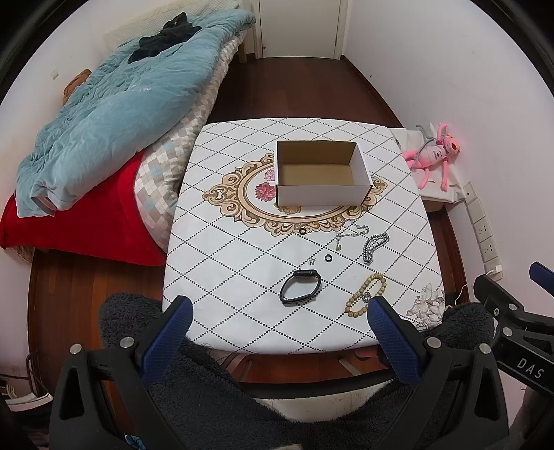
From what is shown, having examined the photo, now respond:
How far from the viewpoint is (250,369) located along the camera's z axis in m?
0.654

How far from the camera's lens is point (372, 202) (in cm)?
41.8

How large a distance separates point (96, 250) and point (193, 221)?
1.689ft

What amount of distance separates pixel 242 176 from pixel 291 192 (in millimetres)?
138

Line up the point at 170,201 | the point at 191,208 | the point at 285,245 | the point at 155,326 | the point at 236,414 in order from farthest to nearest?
the point at 170,201 → the point at 191,208 → the point at 285,245 → the point at 236,414 → the point at 155,326

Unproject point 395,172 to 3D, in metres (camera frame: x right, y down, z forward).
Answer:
(0.290, -0.156, 0.454)

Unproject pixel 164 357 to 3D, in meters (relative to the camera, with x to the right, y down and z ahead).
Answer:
(-0.050, 0.053, 0.071)

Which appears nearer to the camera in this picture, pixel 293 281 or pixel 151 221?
pixel 293 281

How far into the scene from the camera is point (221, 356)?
0.339 m

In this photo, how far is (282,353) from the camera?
0.313 metres

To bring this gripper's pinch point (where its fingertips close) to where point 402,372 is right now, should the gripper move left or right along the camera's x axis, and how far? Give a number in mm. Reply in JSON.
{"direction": "right", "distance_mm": 53}

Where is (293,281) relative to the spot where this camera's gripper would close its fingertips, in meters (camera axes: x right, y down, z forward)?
(0.025, 0.044, 0.226)

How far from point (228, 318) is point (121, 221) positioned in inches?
15.01

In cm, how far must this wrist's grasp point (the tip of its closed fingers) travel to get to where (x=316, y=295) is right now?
23.5

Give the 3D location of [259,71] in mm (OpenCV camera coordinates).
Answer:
(-180, -1496, 1516)

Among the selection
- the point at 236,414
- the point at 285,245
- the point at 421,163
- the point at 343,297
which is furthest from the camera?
the point at 421,163

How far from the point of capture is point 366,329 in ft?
1.046

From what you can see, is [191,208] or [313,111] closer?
[191,208]

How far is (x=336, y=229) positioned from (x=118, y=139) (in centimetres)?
52.6

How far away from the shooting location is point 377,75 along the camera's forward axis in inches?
45.97

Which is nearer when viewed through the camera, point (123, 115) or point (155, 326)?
point (155, 326)

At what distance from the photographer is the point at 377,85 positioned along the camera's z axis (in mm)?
1215

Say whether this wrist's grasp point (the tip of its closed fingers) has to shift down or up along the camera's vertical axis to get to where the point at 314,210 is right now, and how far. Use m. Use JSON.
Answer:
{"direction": "up", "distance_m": 0.083}

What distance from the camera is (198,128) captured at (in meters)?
0.566

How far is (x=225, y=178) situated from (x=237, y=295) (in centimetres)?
25.4

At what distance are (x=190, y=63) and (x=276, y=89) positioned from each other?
1.041 metres

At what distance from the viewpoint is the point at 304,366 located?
0.659 metres
